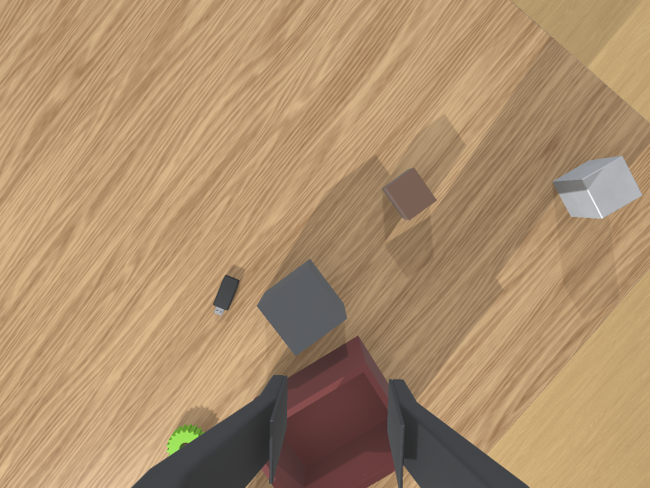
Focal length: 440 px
Find the depth of the block @ (302, 307). Roughly is fine. 36 cm
The spot at (196, 107) is how far from the camera? Roughly is fine. 40 cm
If I drew a straight line from the gear @ (182, 437) to the block @ (302, 307), how long would it be? Roughly is fine. 18 cm
Camera-to-bin @ (336, 423) range? Roughly is fine. 43 cm
